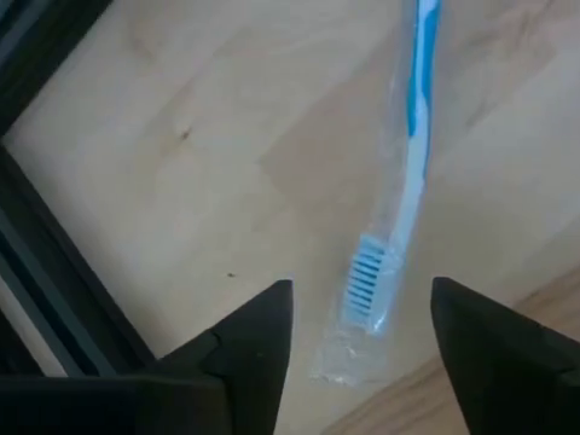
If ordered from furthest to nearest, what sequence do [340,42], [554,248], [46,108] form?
[46,108] → [340,42] → [554,248]

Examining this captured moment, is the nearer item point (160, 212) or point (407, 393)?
point (407, 393)

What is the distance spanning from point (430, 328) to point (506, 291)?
0.093 ft

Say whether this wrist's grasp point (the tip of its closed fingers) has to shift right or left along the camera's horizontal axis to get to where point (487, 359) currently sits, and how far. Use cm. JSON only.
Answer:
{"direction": "right", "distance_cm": 1.7}

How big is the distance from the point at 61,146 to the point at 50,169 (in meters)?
0.012

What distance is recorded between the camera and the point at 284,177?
0.491ft

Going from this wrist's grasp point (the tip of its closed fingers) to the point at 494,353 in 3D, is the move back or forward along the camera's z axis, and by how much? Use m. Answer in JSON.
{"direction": "back", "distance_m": 0.038}

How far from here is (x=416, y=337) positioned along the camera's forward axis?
0.441 feet

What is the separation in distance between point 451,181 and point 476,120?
0.072ft

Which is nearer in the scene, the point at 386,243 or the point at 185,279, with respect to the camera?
the point at 386,243

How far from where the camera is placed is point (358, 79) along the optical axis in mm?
139

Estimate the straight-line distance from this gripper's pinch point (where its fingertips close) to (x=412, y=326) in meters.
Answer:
0.039

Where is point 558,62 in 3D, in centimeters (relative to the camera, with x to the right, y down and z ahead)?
(8.6, -5.0, 11.6)

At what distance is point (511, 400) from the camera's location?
6.5cm

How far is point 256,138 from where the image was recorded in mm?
153

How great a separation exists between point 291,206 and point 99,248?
9.2cm

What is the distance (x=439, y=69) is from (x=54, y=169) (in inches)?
6.70

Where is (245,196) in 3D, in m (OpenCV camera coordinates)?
(-0.017, -0.008, 0.155)

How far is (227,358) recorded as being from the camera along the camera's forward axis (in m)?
0.064

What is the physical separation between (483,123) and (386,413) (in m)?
0.108

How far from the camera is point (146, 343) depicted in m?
0.174

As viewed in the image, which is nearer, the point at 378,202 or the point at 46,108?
the point at 378,202

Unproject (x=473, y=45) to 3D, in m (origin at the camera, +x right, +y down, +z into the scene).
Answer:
(0.061, -0.058, 0.125)

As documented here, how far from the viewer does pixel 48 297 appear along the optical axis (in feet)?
0.564

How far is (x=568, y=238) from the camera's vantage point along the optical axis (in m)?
0.116

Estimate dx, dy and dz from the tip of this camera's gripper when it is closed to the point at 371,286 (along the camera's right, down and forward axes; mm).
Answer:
(8, 5, 32)

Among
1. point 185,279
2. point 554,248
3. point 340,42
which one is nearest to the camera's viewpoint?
point 554,248
